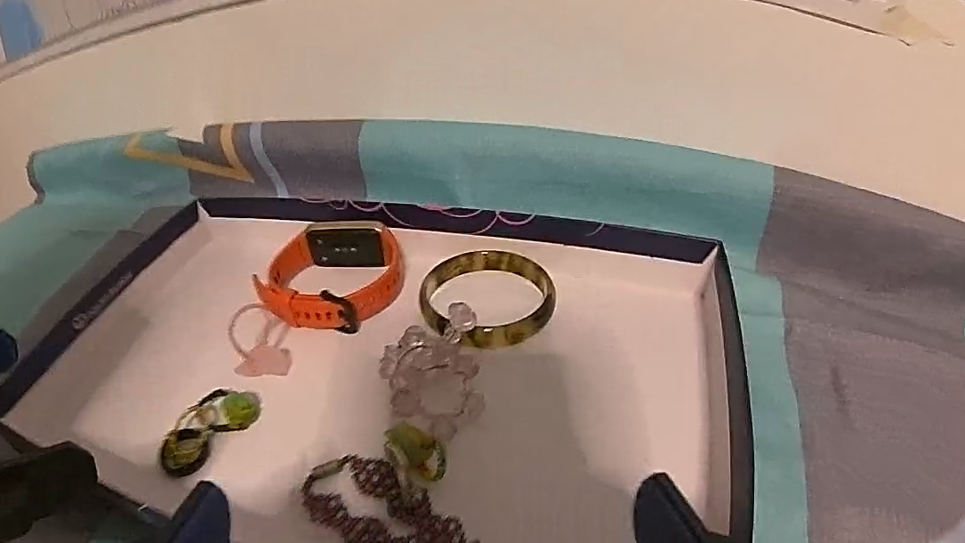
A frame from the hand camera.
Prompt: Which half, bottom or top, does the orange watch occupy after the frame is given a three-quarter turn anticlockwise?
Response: Top.

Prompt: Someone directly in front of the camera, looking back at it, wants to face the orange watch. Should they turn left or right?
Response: Right.

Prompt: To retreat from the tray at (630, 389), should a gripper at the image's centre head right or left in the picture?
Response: Left.

